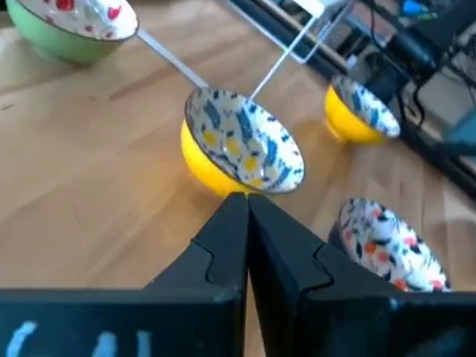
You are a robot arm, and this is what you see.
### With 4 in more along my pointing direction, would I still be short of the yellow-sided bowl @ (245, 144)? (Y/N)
Y

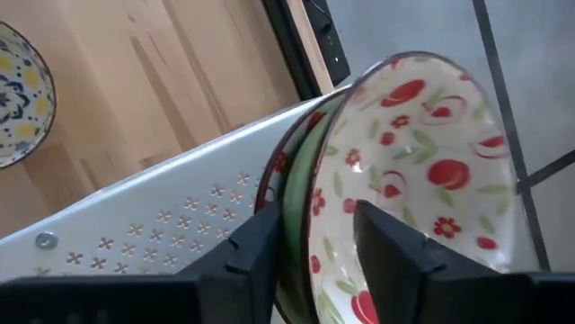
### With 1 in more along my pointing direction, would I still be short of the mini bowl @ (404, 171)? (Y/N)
Y

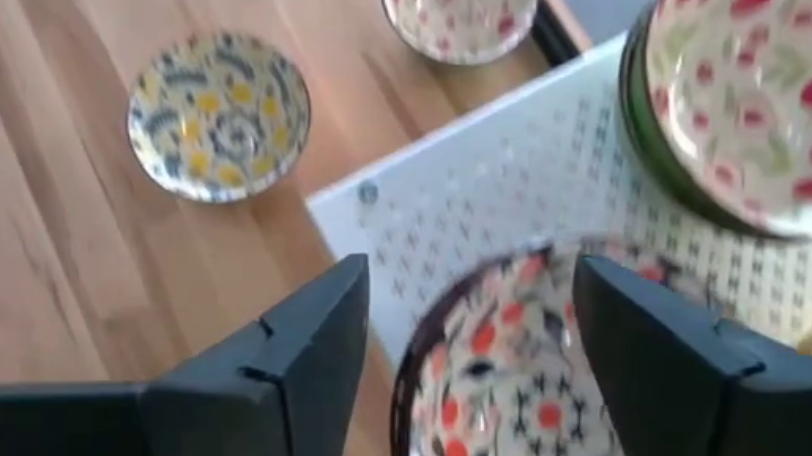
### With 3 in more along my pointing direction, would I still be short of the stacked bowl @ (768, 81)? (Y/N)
Y

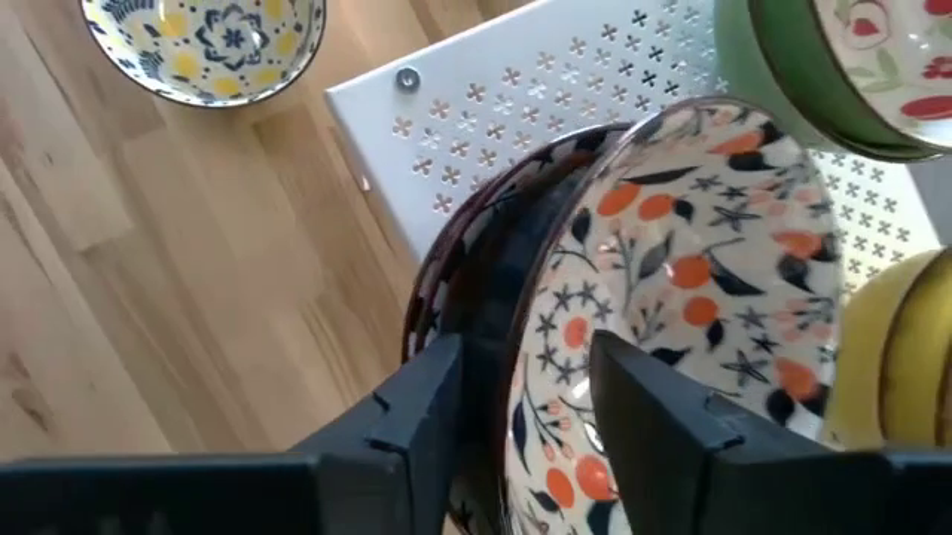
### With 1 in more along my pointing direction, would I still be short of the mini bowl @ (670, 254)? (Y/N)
Y

